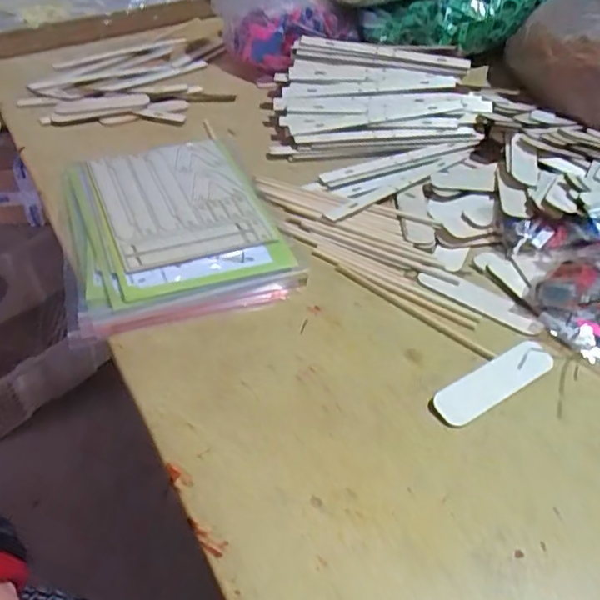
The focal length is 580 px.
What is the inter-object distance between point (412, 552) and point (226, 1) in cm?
73.6

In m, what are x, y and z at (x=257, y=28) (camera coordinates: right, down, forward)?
(-0.052, -0.336, 0.713)

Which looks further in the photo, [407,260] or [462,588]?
[407,260]

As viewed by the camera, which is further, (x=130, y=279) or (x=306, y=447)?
(x=130, y=279)

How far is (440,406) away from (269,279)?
0.546 ft

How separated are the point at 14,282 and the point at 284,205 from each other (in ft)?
3.333

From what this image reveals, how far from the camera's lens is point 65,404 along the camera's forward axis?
3.788 feet

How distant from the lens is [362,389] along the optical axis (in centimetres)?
39.4

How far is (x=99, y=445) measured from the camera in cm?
112.3

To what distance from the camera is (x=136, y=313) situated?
428 millimetres

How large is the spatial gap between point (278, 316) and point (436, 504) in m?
0.179

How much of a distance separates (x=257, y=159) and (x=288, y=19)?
0.647ft

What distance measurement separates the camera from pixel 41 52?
788 millimetres

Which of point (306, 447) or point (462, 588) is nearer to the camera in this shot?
point (462, 588)

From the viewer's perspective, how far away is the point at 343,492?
1.114ft

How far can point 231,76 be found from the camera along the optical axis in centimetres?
75.2

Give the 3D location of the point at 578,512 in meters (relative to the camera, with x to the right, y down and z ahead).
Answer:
(0.163, 0.124, 0.337)

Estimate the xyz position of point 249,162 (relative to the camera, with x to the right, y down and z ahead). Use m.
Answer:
(-0.053, -0.145, 0.605)

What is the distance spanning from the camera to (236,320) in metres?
0.439

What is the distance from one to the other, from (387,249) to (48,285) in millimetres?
1058

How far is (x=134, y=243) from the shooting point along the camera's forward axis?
18.52 inches

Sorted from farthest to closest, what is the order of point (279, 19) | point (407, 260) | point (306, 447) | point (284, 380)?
point (279, 19) → point (407, 260) → point (284, 380) → point (306, 447)

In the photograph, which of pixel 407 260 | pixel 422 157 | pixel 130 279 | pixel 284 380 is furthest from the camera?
pixel 422 157
